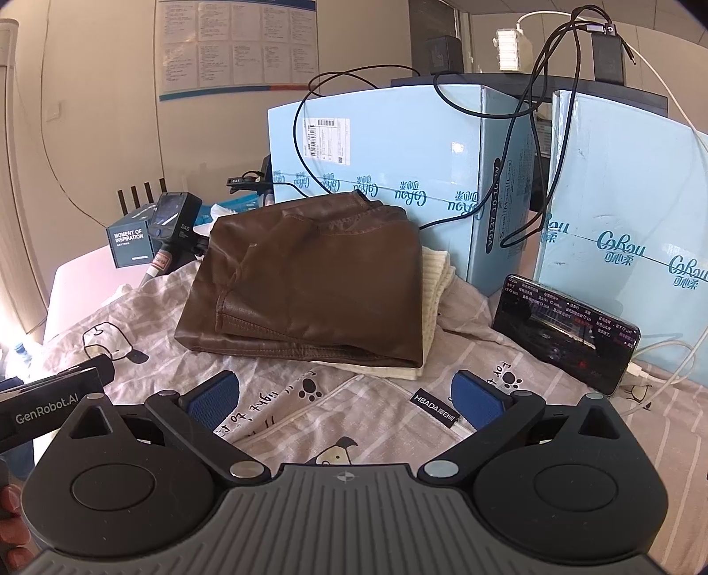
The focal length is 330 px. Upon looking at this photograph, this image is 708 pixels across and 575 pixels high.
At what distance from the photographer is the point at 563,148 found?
22.4cm

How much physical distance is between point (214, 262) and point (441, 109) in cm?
31.7

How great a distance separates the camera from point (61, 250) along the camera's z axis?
4.134 feet

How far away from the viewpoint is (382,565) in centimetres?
3.4

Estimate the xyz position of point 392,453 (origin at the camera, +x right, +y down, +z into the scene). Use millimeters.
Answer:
(36, 116, 220)

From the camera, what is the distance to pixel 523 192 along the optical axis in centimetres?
39.7

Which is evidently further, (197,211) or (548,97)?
(197,211)

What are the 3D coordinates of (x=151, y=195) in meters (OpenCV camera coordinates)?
(-0.982, -0.506, 1.435)

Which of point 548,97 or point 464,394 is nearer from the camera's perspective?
point 464,394

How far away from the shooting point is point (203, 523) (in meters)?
0.040

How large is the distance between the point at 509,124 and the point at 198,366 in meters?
0.424

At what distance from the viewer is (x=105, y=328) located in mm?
324

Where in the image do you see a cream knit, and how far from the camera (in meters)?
[436,283], 0.327 meters

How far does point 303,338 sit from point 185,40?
2030 millimetres

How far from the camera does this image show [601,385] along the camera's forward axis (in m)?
0.233

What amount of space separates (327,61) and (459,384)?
2578 millimetres

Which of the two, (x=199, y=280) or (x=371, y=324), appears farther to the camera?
(x=199, y=280)

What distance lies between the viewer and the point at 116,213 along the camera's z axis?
1.440m
